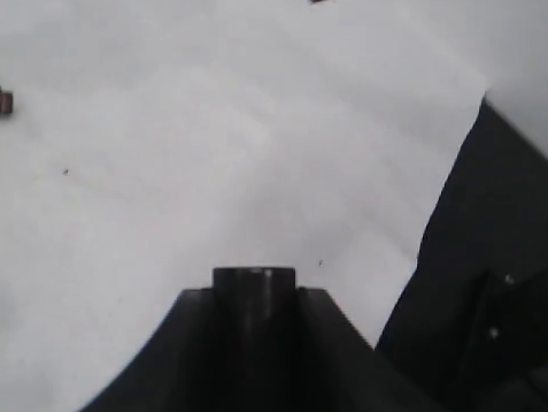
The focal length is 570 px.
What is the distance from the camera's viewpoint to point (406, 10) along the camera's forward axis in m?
0.752

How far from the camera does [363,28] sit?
674mm

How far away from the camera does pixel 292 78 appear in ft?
1.825

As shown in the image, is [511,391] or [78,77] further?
[511,391]

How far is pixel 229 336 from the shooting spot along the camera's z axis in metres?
0.109

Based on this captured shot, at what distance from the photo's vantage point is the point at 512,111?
75.8 centimetres

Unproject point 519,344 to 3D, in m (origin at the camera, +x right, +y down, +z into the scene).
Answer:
(0.198, 0.111, 0.480)

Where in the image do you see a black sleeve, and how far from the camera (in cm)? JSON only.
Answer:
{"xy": [254, 389], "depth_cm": 10.6}

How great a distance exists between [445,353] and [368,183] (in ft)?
0.525

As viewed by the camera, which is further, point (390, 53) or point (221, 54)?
point (390, 53)

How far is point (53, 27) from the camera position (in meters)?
0.438

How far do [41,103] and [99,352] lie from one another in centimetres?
18.4

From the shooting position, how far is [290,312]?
0.112m

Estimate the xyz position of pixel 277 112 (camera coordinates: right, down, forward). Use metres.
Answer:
(0.003, -0.086, 0.520)

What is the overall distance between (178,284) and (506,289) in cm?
31.4

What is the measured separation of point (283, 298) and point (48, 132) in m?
0.327

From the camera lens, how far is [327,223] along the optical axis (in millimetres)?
480

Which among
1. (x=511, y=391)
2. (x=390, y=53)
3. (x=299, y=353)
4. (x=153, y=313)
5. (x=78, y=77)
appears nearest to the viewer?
(x=299, y=353)
